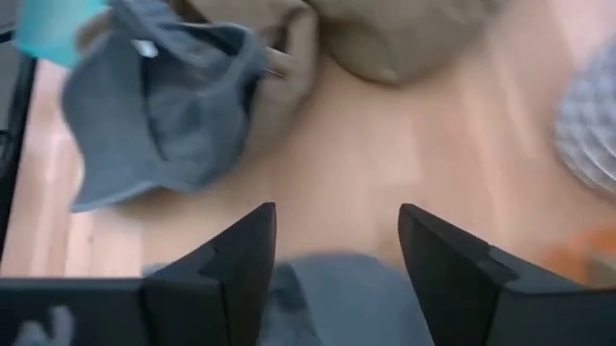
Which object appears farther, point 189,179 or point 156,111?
point 156,111

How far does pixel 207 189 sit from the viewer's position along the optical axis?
32.2cm

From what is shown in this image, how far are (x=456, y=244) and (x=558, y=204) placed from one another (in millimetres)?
238

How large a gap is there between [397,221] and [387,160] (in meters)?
0.056

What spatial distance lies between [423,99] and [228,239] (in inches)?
10.47

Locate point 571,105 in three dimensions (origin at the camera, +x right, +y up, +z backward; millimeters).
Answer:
(195, 48, -228)

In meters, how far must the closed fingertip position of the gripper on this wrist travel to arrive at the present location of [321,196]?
0.184

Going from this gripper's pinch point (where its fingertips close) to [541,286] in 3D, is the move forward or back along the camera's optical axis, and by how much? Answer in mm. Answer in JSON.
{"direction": "back", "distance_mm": 52}

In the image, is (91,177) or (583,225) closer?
(583,225)

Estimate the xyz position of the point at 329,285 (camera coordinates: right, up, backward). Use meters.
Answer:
(0.018, -0.095, -0.255)

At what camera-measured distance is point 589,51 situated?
27.1 centimetres

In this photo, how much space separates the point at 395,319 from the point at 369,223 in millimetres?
80

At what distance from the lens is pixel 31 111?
0.414m

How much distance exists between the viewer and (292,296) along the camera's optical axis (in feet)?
0.831

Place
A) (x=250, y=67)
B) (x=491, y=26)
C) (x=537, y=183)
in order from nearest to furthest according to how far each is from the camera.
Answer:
(x=250, y=67), (x=537, y=183), (x=491, y=26)

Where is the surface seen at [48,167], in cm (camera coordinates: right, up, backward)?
(-31.9, 0.3, -38.1)

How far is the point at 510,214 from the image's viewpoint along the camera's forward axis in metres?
0.254

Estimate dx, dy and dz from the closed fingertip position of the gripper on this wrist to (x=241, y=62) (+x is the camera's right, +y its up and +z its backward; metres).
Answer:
(-0.053, 0.087, -0.090)

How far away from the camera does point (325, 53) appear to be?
33.0 cm

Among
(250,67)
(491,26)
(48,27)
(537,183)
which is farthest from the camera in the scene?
(48,27)

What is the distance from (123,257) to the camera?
1.071 ft

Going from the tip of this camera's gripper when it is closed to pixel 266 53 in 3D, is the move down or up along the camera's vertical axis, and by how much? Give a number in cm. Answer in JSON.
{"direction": "up", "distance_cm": 10.3}

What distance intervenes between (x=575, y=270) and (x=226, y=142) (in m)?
0.278

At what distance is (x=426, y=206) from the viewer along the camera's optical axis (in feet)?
0.889

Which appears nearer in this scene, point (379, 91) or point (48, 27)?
point (379, 91)

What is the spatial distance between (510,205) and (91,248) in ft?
1.371

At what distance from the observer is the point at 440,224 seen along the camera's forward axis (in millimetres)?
89
